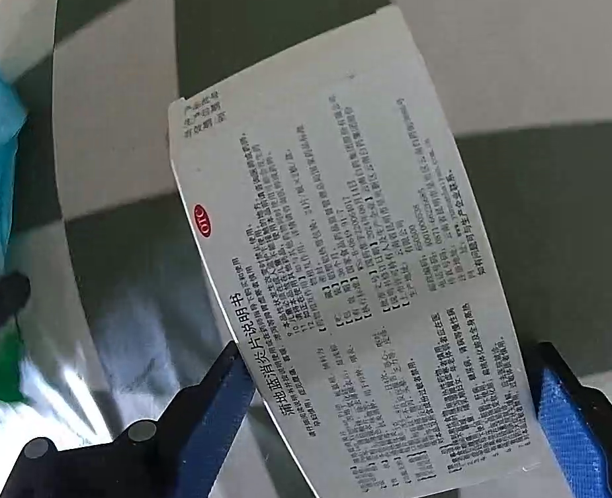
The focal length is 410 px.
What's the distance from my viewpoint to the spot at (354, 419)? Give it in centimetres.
Approx. 11.5cm
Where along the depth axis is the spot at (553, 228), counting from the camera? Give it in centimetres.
Approx. 9.5cm
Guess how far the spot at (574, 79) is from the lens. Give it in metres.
Approx. 0.088m
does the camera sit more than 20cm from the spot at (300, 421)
No
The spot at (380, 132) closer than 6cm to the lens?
No
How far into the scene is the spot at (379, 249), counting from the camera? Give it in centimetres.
Approx. 10.6cm
